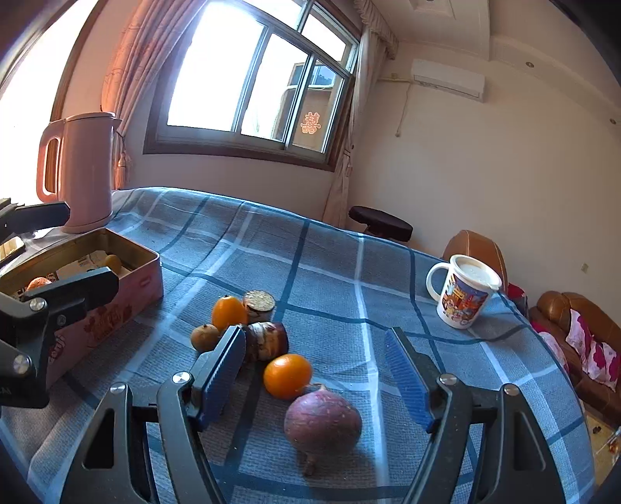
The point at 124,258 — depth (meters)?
0.244 meters
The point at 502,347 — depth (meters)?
0.264 meters
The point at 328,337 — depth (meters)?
0.253 meters
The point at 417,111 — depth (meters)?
1.890 meters
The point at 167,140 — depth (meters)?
0.930 meters
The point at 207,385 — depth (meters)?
0.070 meters
